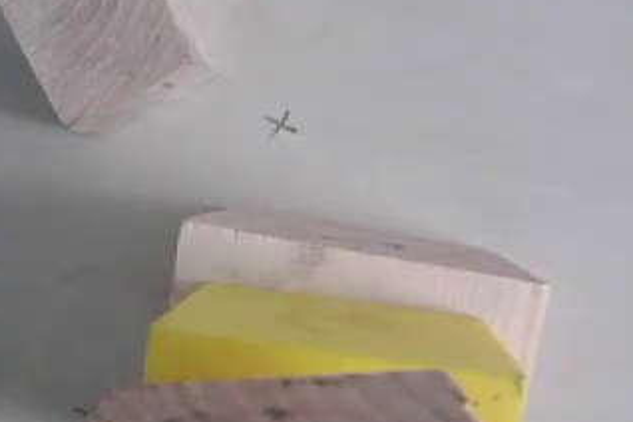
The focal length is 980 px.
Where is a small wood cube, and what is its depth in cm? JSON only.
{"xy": [223, 243], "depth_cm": 21.4}
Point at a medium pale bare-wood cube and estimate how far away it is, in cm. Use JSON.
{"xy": [104, 28], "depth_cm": 24.7}
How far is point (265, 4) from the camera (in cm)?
28.2
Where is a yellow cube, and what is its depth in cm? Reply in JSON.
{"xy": [227, 331], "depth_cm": 16.1}
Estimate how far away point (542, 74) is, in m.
0.279
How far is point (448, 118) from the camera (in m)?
0.283
